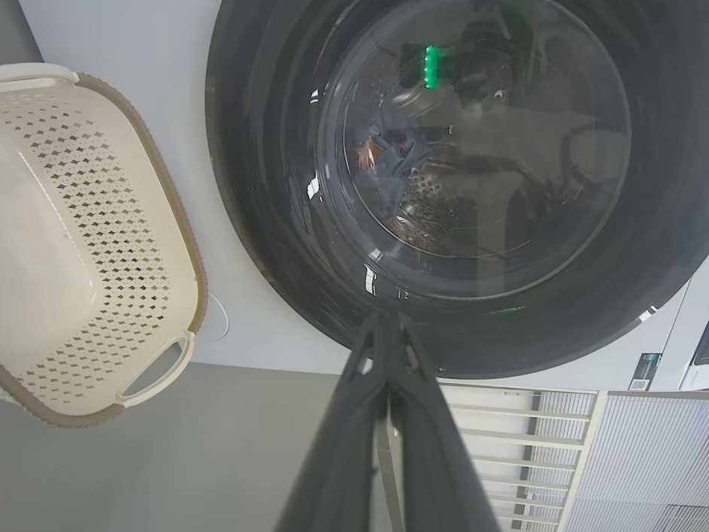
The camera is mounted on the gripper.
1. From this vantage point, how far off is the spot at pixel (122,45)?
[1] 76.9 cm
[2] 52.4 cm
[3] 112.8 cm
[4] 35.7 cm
4
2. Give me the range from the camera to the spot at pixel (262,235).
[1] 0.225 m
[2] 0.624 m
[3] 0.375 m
3
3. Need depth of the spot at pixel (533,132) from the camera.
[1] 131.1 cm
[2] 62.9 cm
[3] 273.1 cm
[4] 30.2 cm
4
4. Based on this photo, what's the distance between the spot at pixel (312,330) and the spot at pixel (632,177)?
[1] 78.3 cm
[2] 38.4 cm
2
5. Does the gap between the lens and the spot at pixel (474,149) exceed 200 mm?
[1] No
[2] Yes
2
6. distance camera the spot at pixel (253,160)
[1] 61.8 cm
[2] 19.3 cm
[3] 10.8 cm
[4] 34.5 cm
4
